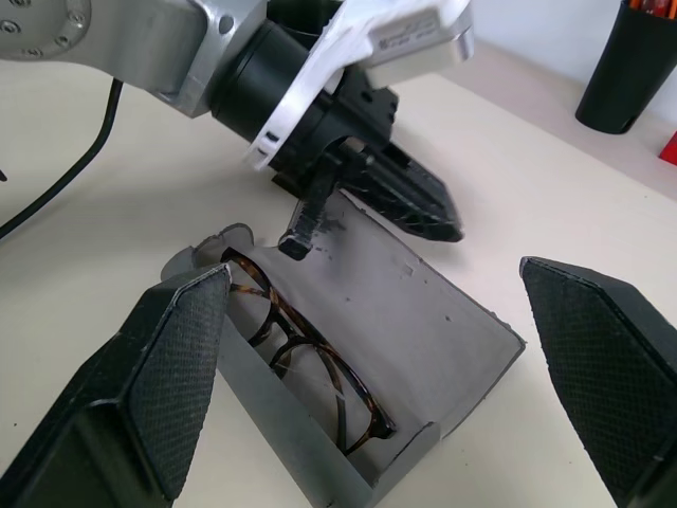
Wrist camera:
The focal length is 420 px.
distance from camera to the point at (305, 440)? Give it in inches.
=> roughly 5.9 in
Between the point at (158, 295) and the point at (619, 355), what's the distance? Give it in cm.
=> roughly 7.8 cm
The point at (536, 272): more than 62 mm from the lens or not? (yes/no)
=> yes
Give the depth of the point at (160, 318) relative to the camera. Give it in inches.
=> roughly 2.7 in
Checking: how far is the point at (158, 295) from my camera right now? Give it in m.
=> roughly 0.074 m
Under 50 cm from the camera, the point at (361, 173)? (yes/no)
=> yes
